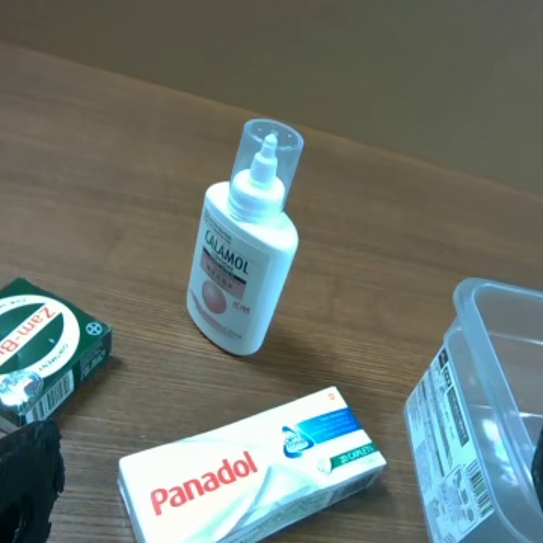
> Scanning this image right to left, as in Arabic, would you reach the green Zam-Buk box at 9,361 before or after the centre?
after
> Mirror this picture across its vertical midline: is the green Zam-Buk box at 9,361 now right or left of centre?
right
